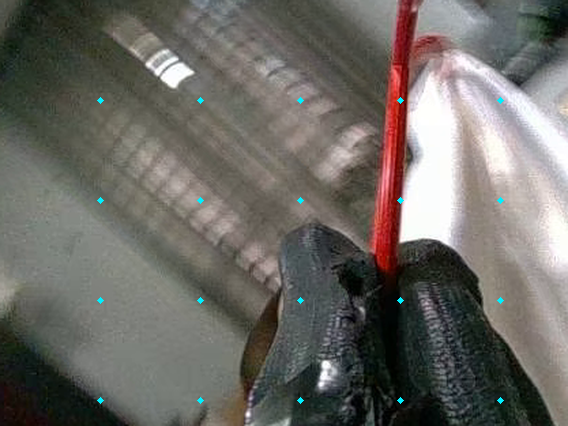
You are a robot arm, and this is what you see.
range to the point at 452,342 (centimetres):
6.5
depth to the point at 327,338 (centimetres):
6.4
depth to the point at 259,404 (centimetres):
6.4
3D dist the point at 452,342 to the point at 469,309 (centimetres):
0.7
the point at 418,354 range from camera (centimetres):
6.5
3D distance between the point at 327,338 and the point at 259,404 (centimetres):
1.1
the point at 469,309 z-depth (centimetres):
7.0
